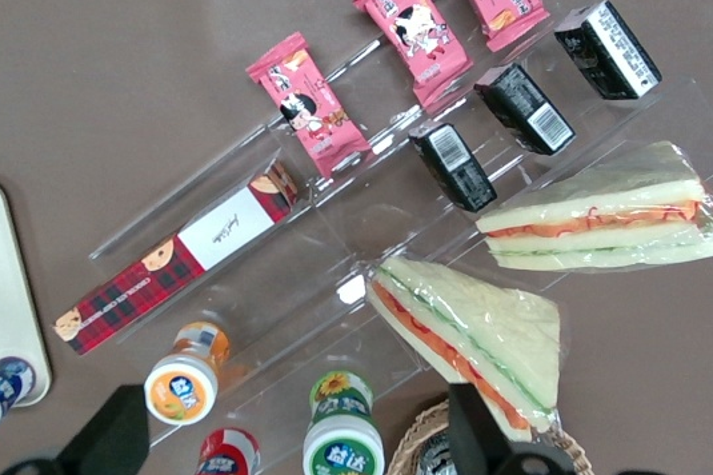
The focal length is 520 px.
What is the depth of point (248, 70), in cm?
45.7
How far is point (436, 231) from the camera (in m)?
0.544
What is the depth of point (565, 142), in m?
0.386
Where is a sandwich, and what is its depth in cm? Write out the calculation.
Pixel: (487, 336)
Edges: (414, 261), (556, 394)
Span in the image = sqrt((556 - 414)^2 + (394 - 261)^2) = 195 px
True span ≈ 12.4 cm
Distance from the camera = focal length * true span / span in the image = 520 * 12.4 / 195 = 33.1 cm
